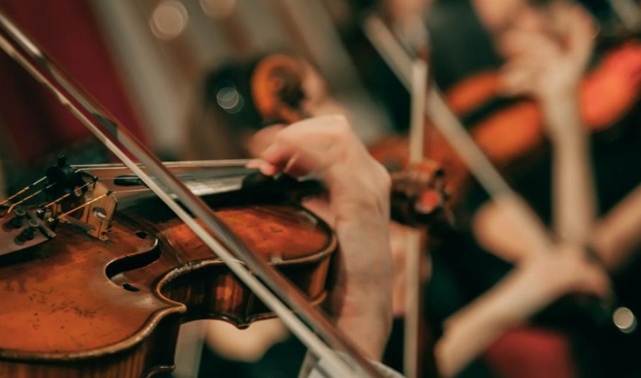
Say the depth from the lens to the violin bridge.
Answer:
Roughly 50.8cm.
